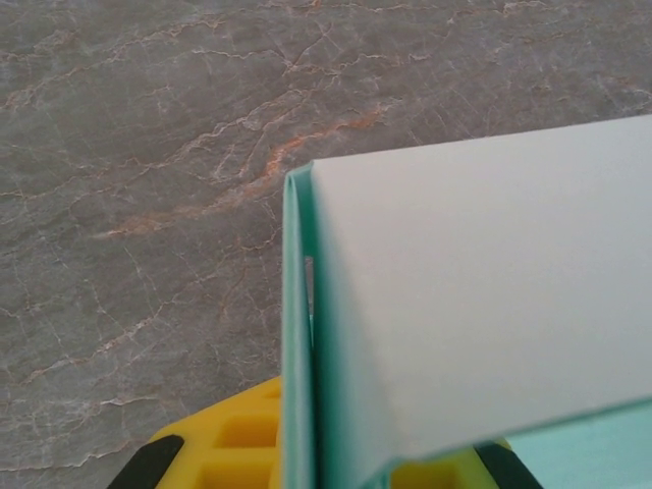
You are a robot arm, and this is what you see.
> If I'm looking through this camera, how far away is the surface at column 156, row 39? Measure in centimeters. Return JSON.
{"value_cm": 23}
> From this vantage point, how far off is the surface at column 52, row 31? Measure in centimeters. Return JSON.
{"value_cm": 22}
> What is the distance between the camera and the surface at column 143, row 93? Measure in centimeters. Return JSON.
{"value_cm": 22}
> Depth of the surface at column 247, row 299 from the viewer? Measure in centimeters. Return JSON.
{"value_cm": 20}
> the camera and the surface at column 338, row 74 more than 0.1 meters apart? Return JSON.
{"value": true}
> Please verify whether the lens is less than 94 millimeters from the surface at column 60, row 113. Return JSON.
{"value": false}
